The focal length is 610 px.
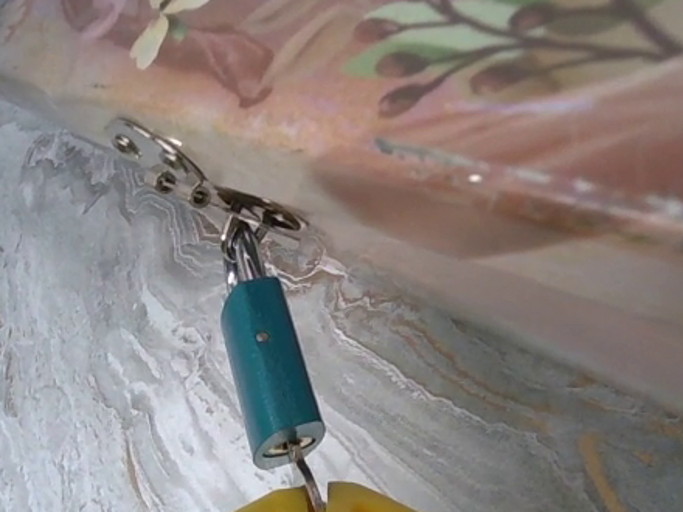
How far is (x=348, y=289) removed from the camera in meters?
0.16

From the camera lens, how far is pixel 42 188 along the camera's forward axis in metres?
0.30

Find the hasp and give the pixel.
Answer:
[190, 185]

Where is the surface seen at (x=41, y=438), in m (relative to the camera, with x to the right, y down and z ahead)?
(-0.110, 0.067, 0.212)

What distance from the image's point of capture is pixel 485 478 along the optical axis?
11.8 centimetres

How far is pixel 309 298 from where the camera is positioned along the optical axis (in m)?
0.16

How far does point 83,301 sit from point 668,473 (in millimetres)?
204

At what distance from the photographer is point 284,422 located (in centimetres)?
8.2

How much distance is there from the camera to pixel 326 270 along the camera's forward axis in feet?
0.54

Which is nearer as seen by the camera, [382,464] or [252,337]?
[252,337]

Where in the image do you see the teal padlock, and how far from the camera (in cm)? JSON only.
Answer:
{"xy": [269, 376], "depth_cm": 8.5}

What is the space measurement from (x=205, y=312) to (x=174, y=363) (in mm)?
19

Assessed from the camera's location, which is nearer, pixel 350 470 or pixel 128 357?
pixel 350 470

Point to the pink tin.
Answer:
(508, 104)

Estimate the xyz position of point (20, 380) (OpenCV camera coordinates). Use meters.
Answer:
(-0.130, 0.051, 0.236)

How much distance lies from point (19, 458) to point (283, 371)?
0.592 ft

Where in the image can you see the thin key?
(308, 480)

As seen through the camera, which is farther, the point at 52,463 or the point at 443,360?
the point at 52,463

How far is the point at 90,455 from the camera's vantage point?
191mm

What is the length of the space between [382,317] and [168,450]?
0.253ft

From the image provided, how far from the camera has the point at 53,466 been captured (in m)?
0.20
